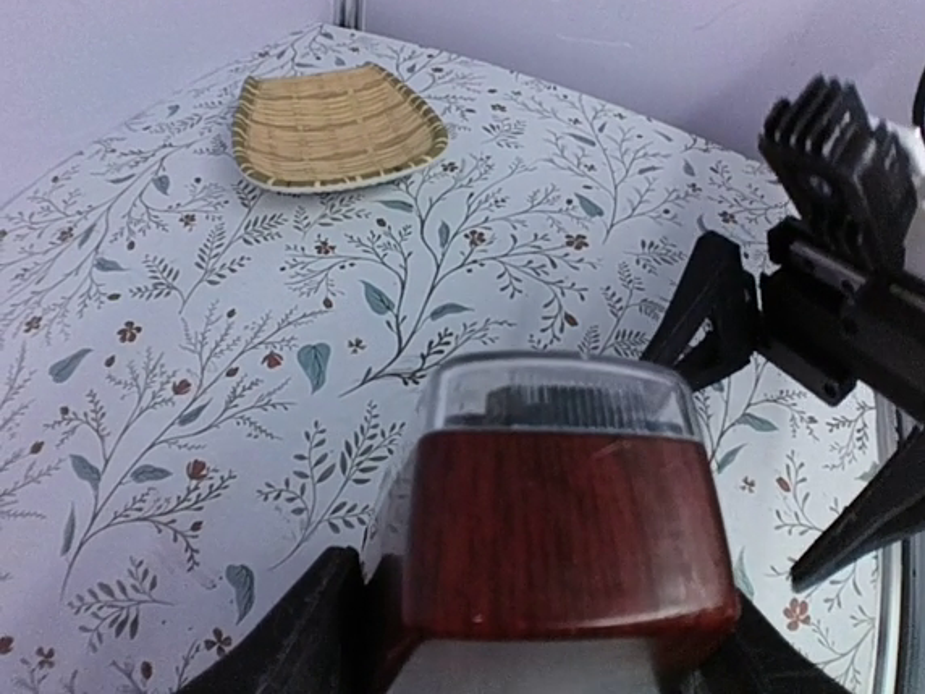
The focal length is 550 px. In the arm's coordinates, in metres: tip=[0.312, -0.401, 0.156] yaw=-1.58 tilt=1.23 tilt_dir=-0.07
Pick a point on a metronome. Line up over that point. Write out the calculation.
Metronome: at (558, 516)
Spot straight below the gripper: (514, 577)
Error right in the image: about -0.003 m
Error up in the image: about -0.005 m (measured parallel to the ground, though from here the point appears above the landing spot)
Image right, in the arm's axes = (cos(yaw), sin(yaw)) = (cos(-1.58), sin(-1.58)) = (-0.009, -1.000)
Image up, in the arm's axes = (-sin(yaw), cos(yaw)) = (1.000, -0.009)
Move = error right * image right + error up * image up = -0.003 * (-0.009, -1.000) + (-0.005) * (1.000, -0.009) = (-0.005, 0.003) m
Target = tip + move = (0.312, -0.401) + (-0.005, 0.003) = (0.307, -0.398) m
Length of the move = sqrt((-0.005)^2 + 0.003^2) = 0.006 m
Lined up before the move (within 0.02 m)? 0.006 < 0.02, so yes
